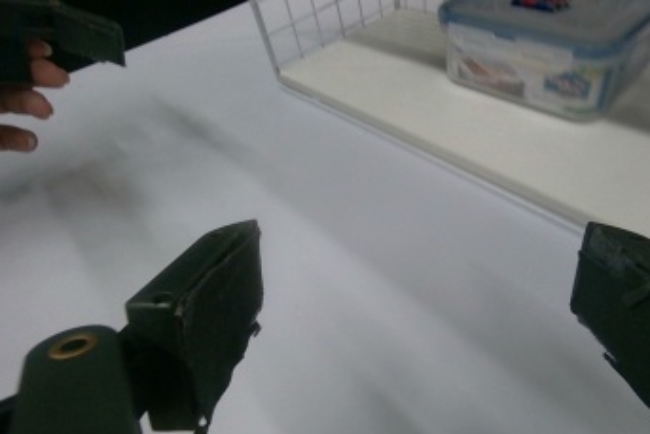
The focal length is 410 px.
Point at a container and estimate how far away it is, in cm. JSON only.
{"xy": [552, 54], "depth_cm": 22.6}
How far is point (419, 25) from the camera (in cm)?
38.0
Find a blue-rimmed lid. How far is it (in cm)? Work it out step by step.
Location: (588, 23)
Opposite edges: (442, 24), (649, 24)
Span in the image = 649 - 442 = 207 px
Real span ≈ 11.6 cm
Depth = focal length * real span / span in the image = 410 * 11.6 / 207 = 23.0 cm
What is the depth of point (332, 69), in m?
0.34
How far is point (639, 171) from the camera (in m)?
0.22
